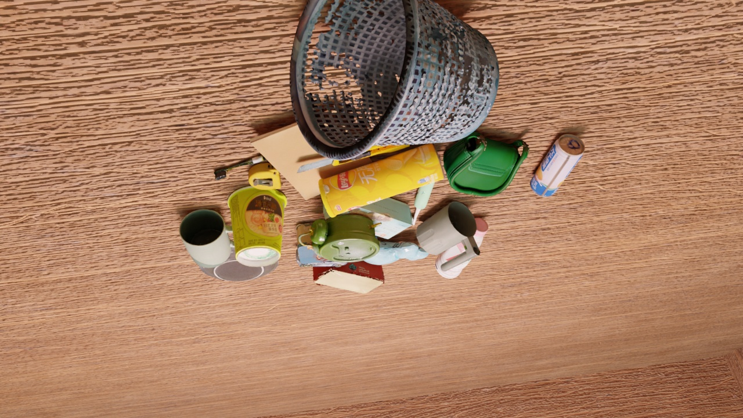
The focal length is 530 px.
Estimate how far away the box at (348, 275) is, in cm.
127.6
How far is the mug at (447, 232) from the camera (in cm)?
112.5
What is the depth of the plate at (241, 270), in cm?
122.7
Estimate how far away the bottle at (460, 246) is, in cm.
124.1
